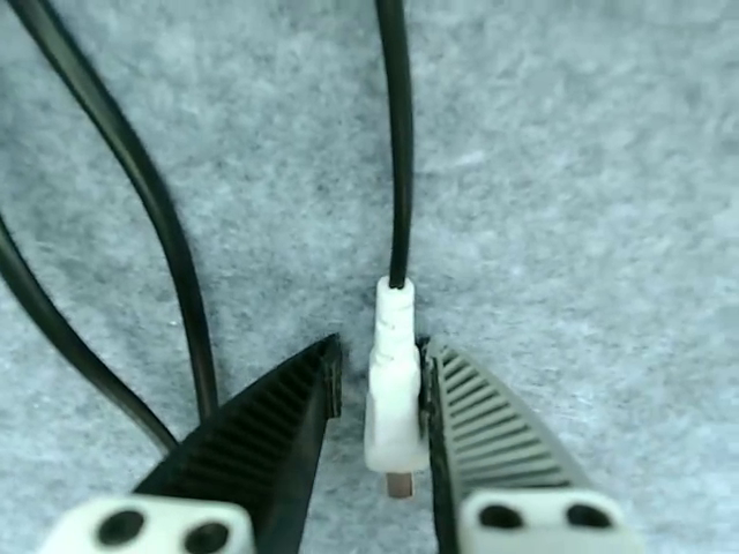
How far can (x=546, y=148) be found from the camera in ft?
0.389

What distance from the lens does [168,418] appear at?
0.155 m

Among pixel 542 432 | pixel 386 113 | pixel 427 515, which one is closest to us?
pixel 542 432

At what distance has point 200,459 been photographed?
3.57 inches

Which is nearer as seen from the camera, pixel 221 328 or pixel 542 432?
pixel 542 432

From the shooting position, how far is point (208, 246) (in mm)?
132

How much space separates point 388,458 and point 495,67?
0.316ft

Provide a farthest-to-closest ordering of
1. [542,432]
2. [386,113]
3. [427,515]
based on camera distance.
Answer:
[427,515], [386,113], [542,432]

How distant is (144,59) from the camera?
11.2cm

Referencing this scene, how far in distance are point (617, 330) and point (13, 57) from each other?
158mm

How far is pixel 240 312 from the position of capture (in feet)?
0.460

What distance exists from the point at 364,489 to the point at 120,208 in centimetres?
11.3

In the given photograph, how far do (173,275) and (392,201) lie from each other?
5.6cm

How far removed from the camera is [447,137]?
11.9 centimetres

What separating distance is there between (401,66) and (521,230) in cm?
5.0

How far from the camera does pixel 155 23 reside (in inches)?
4.31

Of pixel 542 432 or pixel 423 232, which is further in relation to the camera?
pixel 423 232

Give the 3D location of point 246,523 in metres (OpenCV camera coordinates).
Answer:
(-0.017, 0.034, 0.073)

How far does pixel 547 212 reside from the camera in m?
0.126

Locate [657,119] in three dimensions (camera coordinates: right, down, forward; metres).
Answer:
(0.064, -0.035, 0.116)

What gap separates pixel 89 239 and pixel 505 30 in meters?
0.108

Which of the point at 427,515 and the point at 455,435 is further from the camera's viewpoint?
the point at 427,515

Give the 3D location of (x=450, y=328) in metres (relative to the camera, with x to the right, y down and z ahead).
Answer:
(0.022, 0.013, 0.144)
